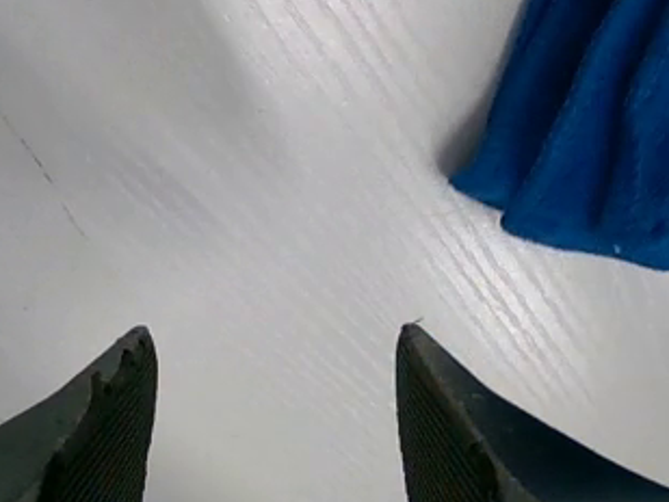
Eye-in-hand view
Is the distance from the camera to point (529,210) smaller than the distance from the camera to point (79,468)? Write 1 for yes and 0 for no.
0

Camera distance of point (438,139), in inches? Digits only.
7.8

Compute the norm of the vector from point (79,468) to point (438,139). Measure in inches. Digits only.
5.0

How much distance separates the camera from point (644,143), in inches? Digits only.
7.2

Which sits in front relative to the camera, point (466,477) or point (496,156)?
point (466,477)

